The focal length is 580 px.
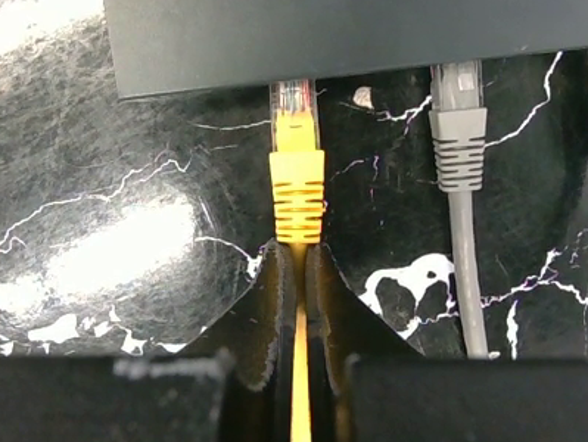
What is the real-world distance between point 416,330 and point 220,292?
0.060m

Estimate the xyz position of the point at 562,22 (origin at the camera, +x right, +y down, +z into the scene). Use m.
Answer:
(0.065, -0.048, 0.135)

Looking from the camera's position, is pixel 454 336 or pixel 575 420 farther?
pixel 454 336

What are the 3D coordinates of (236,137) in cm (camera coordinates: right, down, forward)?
(-1.6, -2.3, 16.2)

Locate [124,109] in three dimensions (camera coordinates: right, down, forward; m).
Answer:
(-0.047, -0.031, 0.158)

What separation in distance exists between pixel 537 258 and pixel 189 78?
0.379 feet

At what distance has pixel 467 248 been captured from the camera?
0.162 m

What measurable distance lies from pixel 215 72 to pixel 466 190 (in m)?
0.076

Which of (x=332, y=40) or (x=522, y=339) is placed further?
(x=522, y=339)

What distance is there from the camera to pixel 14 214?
0.534ft

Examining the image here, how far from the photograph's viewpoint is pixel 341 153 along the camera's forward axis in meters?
0.164

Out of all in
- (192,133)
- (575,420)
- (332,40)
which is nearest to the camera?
(575,420)

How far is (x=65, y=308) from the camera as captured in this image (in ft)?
0.555

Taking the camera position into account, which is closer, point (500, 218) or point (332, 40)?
point (332, 40)

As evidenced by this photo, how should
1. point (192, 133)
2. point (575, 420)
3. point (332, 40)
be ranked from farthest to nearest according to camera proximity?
1. point (192, 133)
2. point (332, 40)
3. point (575, 420)

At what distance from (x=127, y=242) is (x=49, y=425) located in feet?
0.451

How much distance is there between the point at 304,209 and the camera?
5.46 inches

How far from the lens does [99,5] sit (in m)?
0.152

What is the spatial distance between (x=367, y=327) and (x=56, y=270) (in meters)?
0.109

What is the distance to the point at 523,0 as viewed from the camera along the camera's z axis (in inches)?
5.25

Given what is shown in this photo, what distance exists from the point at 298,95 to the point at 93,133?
6.1cm

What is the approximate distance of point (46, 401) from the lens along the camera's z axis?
3.4cm

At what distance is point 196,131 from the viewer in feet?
0.527
